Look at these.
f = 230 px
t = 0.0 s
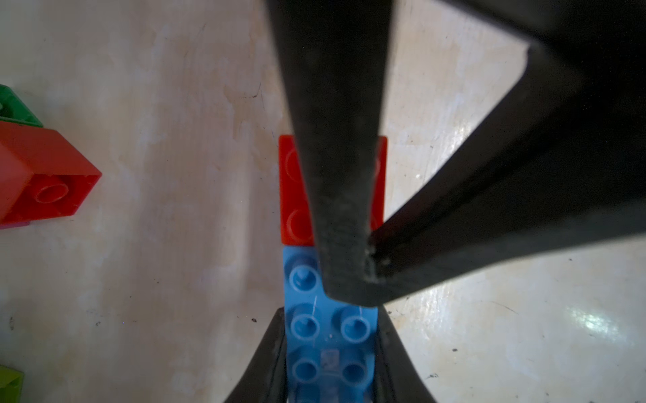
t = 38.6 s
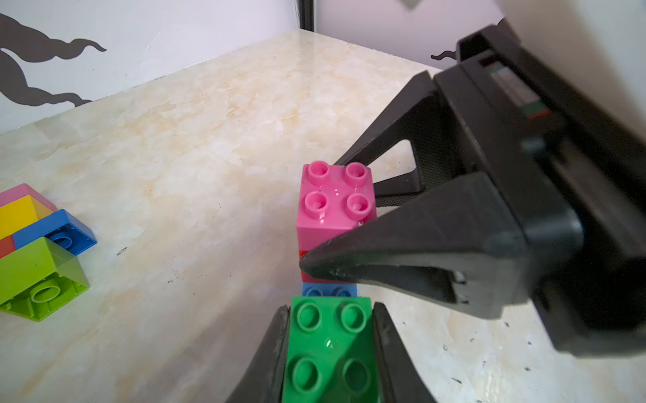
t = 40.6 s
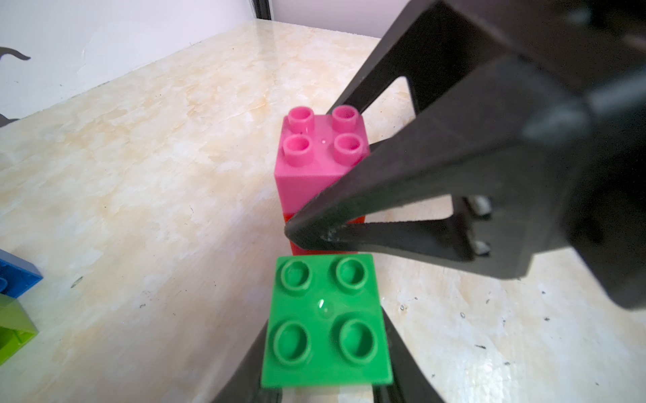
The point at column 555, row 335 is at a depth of 146 millimeters.
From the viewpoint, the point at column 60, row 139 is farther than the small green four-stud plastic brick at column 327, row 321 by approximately 205 millimeters.
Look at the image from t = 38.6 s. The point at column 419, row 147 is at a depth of 102 millimeters.
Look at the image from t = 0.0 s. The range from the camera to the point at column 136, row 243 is 137 millimeters.
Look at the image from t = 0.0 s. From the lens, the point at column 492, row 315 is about 130 millimeters away.
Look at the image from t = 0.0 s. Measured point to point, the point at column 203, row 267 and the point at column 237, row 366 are 61 millimeters apart.
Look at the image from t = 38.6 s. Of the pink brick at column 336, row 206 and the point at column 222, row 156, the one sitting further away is the point at column 222, row 156.
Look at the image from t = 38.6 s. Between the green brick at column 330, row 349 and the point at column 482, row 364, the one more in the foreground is the green brick at column 330, row 349.
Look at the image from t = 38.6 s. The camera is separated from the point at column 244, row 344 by 160 millimeters.
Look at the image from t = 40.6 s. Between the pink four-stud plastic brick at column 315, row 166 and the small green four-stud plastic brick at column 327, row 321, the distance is 43 millimeters.
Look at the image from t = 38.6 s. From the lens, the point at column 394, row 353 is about 62 millimeters away.
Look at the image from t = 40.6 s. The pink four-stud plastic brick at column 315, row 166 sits 74 millimeters from the camera.
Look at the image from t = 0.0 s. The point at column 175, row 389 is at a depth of 140 millimeters.
